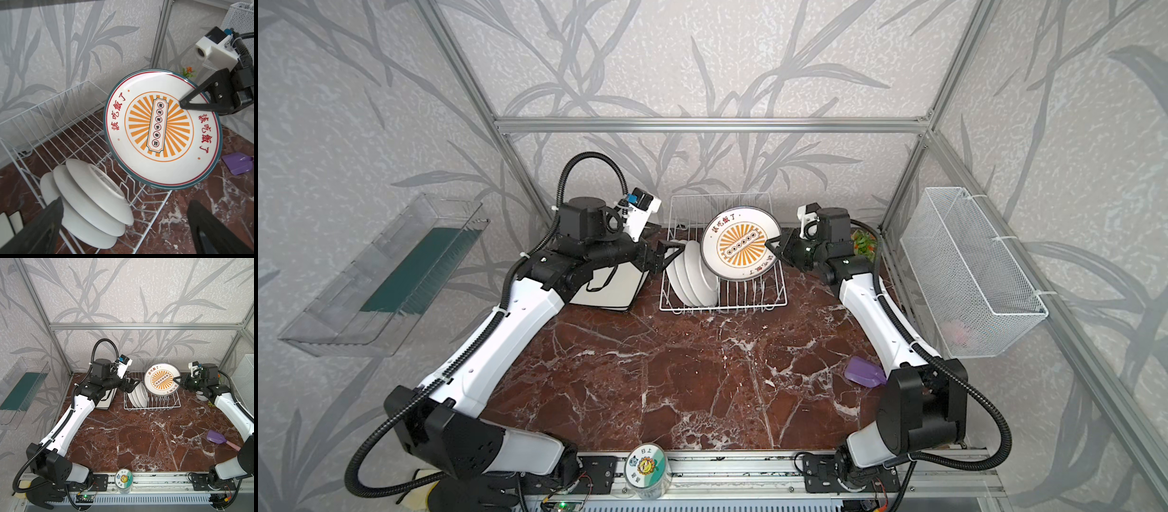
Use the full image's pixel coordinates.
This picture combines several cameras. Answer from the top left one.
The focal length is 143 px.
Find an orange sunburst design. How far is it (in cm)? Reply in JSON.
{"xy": [162, 132], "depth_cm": 25.0}
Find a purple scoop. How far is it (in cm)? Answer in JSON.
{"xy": [239, 163], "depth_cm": 50.7}
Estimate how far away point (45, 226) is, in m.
0.07
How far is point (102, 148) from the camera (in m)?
0.51
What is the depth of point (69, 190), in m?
0.24
